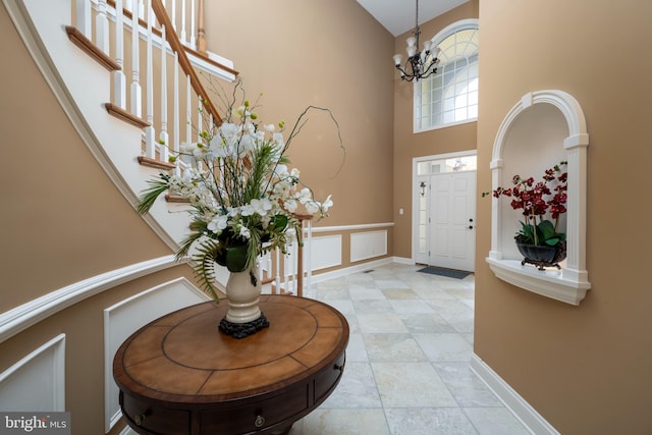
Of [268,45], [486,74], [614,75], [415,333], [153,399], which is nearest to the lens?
[153,399]

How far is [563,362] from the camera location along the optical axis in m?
1.31

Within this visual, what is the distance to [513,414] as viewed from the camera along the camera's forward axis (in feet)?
5.18

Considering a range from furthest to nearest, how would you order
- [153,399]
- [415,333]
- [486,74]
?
[415,333] > [486,74] > [153,399]

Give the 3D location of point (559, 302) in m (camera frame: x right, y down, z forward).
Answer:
(1.18, 0.43, 1.34)

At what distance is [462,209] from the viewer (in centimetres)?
491

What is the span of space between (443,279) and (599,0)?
385cm

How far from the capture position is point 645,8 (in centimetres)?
99

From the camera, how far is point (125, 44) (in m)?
2.12

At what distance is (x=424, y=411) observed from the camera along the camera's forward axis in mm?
1612

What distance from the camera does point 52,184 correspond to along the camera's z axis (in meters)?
0.89

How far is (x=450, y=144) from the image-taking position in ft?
16.3

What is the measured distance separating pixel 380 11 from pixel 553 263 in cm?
547

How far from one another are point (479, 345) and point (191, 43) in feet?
12.7

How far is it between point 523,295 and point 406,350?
1077mm

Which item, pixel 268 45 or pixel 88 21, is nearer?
pixel 88 21

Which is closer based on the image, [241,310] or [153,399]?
[153,399]

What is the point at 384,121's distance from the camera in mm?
5496

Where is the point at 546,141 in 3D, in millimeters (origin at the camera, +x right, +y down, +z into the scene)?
(1363, -472, 1634)

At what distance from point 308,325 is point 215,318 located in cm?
42

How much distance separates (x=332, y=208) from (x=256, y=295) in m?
3.34

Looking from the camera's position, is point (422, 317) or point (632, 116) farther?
point (422, 317)

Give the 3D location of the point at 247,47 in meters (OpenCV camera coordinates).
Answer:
(-0.98, -2.12, 3.29)
